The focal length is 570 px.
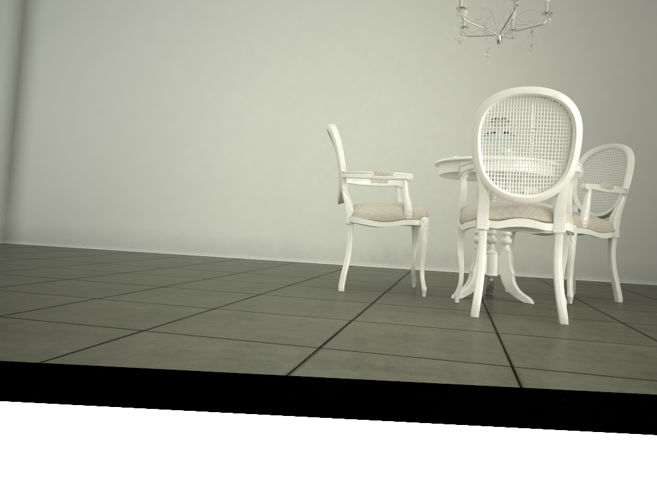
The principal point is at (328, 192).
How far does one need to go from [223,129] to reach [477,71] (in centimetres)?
283

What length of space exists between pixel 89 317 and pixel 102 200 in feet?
16.1

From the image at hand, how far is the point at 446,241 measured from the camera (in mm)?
5800

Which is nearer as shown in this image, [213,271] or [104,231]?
[213,271]

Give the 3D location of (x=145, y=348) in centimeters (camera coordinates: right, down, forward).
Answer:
(-54, 46, 166)

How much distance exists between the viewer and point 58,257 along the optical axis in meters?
5.09

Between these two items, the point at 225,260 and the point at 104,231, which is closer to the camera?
the point at 225,260

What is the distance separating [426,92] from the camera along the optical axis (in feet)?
19.5

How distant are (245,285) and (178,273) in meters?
0.83

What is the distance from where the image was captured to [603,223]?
3556 millimetres

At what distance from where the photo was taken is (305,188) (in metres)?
6.16

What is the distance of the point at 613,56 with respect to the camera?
5.58 meters

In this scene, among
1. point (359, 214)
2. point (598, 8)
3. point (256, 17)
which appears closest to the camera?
point (359, 214)

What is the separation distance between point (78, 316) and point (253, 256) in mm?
4107

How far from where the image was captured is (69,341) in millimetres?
1703

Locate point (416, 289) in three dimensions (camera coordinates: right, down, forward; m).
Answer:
(0.59, 0.65, 3.78)

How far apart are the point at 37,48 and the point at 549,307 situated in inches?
262

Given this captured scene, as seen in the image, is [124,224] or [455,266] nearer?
[455,266]

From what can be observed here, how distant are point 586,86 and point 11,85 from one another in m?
6.60

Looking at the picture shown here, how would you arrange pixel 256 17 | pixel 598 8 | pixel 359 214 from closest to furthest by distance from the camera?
pixel 359 214 → pixel 598 8 → pixel 256 17

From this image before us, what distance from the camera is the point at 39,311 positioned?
220 centimetres

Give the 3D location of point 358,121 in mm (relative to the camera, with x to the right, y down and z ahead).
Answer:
(328, -773, 6087)

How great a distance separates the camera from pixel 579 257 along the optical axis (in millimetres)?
5517
